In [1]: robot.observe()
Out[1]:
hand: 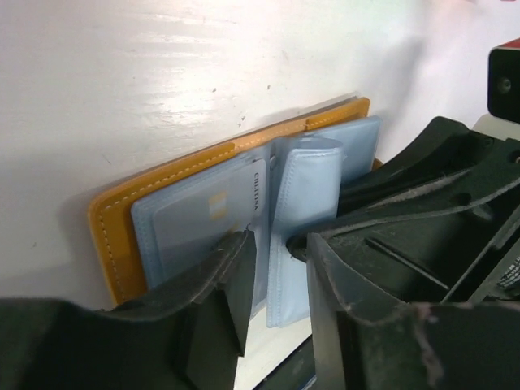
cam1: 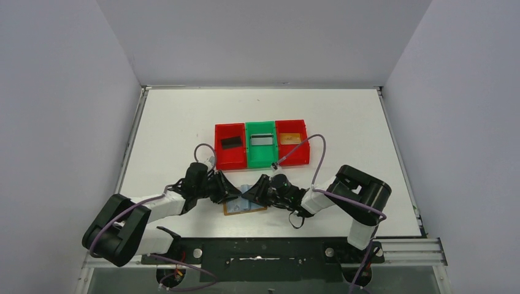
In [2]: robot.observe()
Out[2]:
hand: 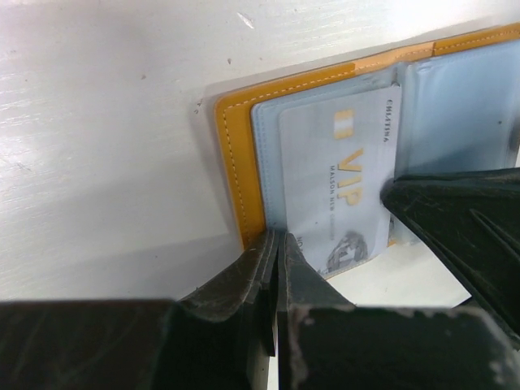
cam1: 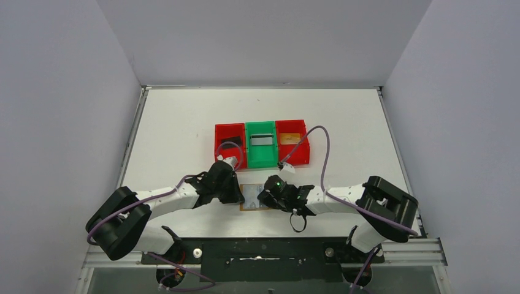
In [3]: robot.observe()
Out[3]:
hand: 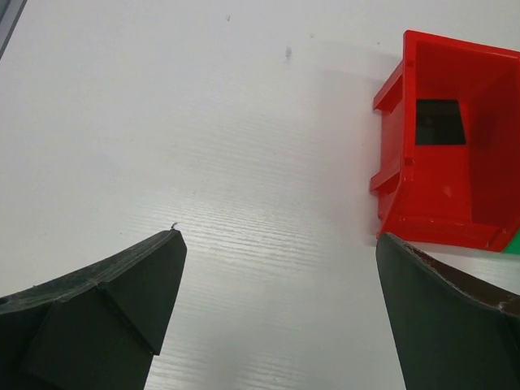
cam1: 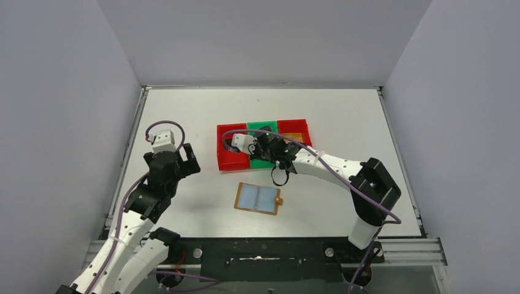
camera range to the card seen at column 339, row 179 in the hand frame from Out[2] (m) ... 0.149
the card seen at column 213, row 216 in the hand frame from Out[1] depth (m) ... 0.136
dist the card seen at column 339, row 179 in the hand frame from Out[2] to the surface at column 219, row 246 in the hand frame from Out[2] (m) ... 0.057
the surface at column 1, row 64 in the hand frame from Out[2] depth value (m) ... 0.096
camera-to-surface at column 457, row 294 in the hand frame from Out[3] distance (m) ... 0.076
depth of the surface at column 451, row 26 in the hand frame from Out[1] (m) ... 0.275
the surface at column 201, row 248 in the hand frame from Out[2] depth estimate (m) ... 0.143
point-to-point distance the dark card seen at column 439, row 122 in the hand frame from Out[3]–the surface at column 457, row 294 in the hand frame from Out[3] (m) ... 0.339
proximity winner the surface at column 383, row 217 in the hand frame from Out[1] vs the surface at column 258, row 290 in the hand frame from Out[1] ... surface at column 383, row 217 in the hand frame from Out[1]
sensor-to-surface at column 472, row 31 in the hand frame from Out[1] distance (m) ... 0.321
